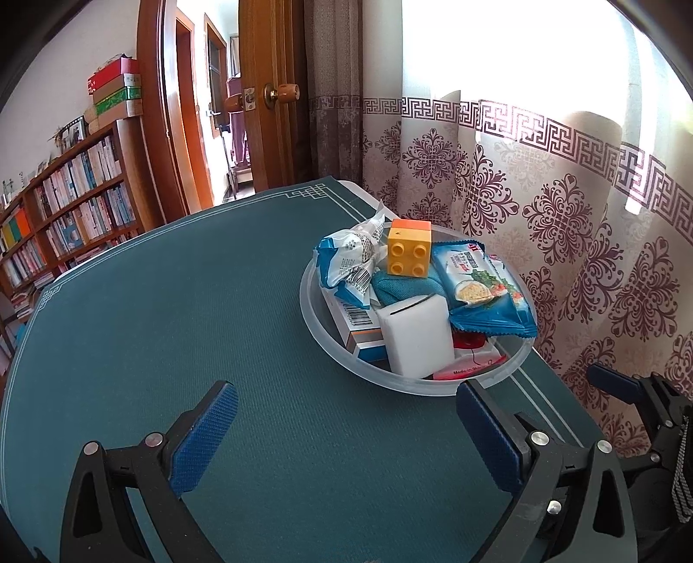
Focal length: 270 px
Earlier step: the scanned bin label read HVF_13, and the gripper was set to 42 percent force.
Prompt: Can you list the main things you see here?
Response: I see a clear round bowl holding snack packets, a toy brick, a white block and a small box on a green-covered table, with a bookshelf, wooden doors, patterned curtains and black gripper arms around it.

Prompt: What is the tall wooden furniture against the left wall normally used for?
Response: Storing and displaying books

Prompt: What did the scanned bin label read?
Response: HVF_13

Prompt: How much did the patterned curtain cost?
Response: The photo can't tell me its price

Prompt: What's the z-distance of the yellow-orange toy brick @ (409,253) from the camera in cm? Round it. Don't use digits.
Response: Nineteen centimetres

